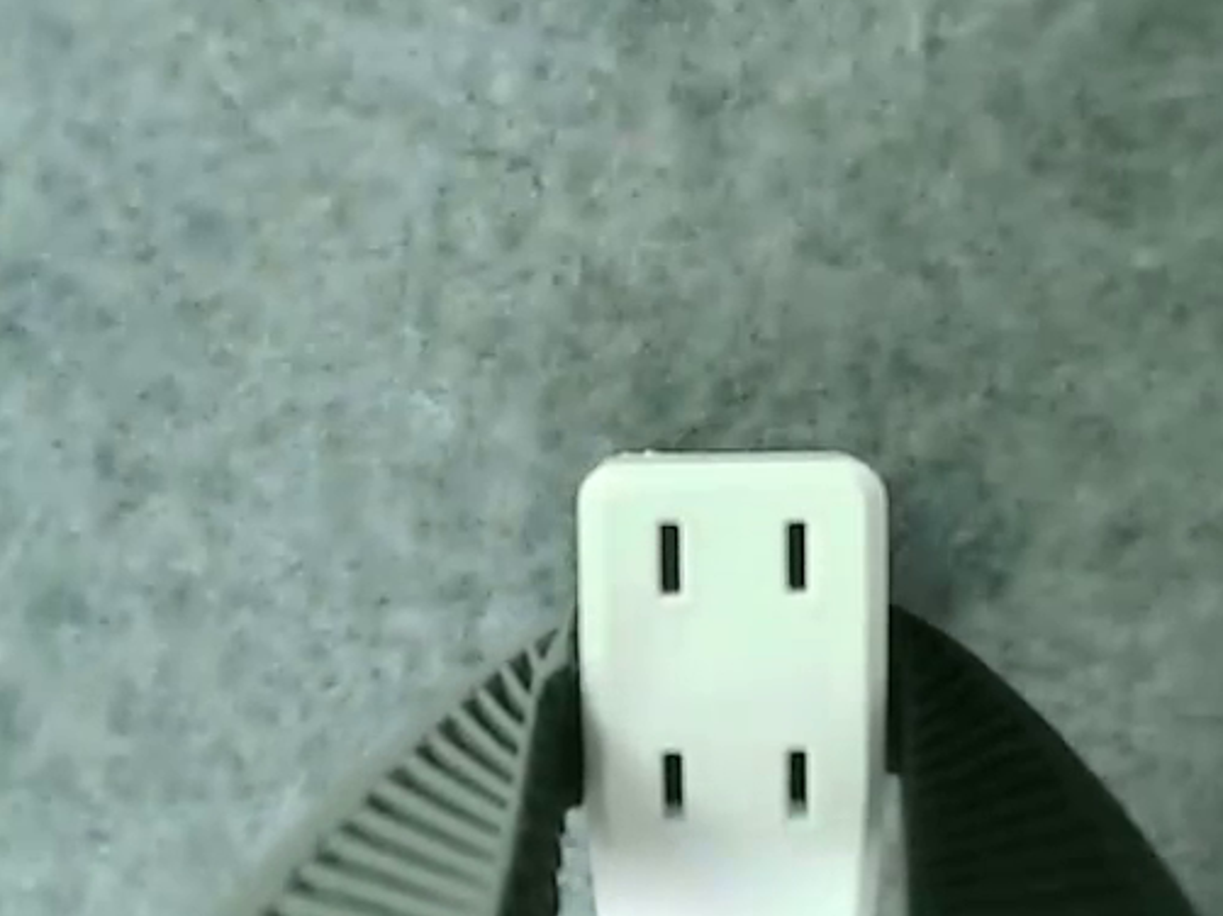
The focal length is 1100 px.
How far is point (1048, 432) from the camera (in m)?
0.110
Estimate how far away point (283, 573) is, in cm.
11.3
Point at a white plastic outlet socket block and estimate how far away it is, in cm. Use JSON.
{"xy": [734, 571], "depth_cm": 9.9}
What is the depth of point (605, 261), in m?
0.105
